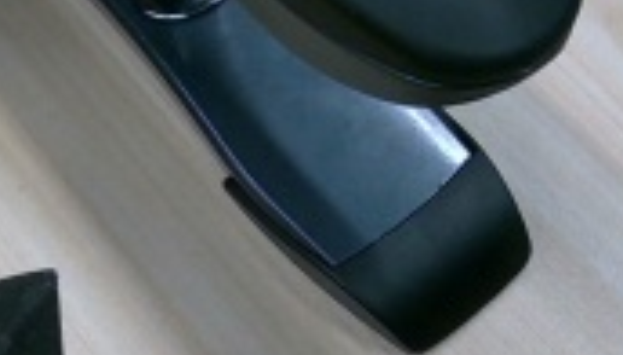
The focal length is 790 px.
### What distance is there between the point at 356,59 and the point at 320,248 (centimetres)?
7.9 centimetres

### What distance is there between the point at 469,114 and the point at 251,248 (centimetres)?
6.4 centimetres

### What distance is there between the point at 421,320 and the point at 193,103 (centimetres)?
7.5 centimetres

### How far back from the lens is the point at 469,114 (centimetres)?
20.3 centimetres

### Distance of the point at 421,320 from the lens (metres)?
0.174 metres

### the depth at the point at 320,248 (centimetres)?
17.4 centimetres

